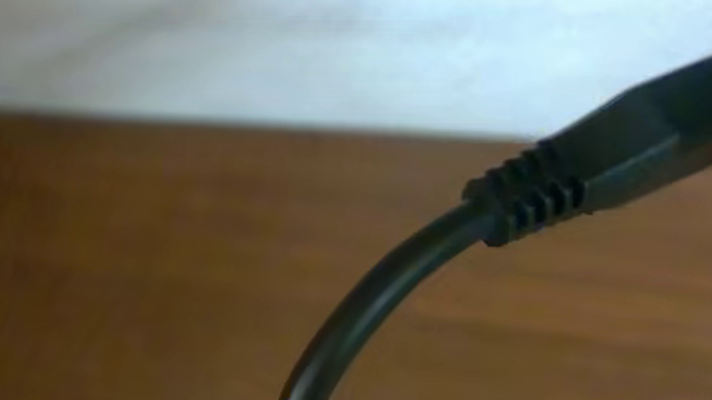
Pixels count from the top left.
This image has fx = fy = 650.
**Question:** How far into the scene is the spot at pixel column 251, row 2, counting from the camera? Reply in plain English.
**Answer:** The spot at pixel column 251, row 2 has a depth from the camera of 44.5 cm.

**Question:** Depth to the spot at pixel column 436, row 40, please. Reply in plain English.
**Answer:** The spot at pixel column 436, row 40 appears at a camera distance of 44.9 cm.

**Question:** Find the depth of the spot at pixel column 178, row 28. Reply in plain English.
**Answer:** The spot at pixel column 178, row 28 appears at a camera distance of 48.1 cm.

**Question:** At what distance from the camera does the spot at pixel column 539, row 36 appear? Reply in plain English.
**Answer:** As far as I can tell, the spot at pixel column 539, row 36 is 43.1 cm from the camera.

